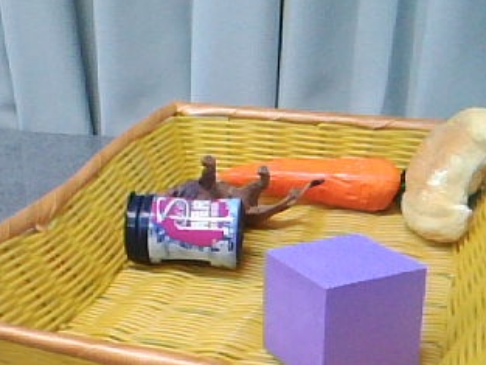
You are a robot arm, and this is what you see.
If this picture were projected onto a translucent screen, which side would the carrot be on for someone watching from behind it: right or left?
Left
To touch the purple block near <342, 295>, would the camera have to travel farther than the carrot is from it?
No
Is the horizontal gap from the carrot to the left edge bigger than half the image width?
Yes
